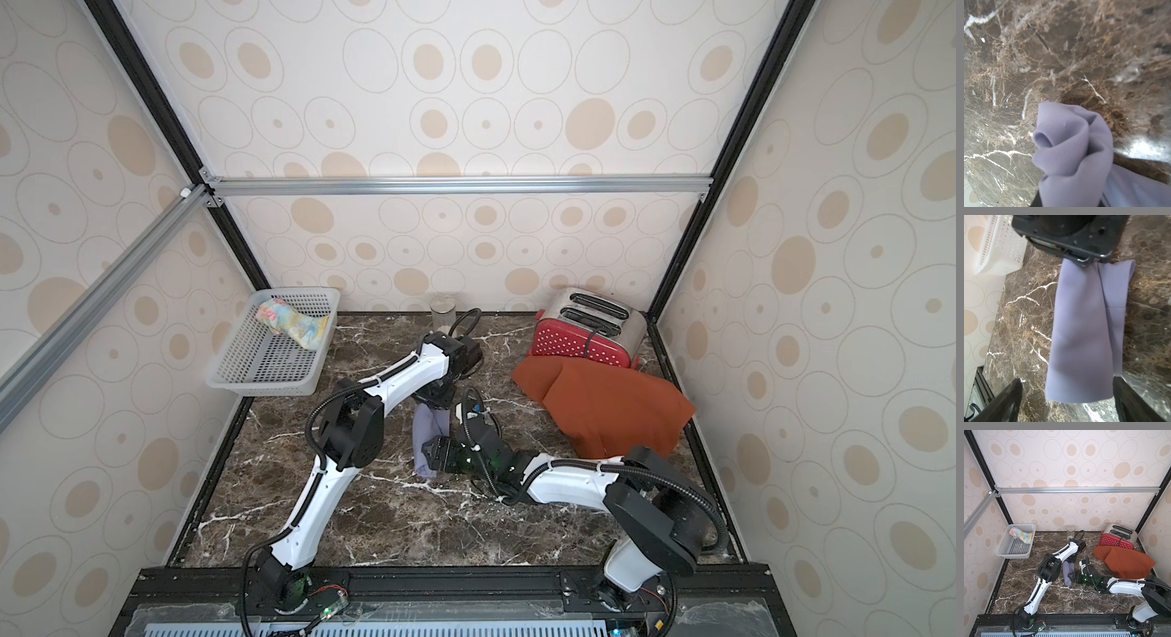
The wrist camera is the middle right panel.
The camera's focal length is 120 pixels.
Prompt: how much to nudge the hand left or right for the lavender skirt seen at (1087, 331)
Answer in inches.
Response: right 0.8

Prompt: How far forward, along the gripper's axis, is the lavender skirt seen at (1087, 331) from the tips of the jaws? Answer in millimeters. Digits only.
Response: 44

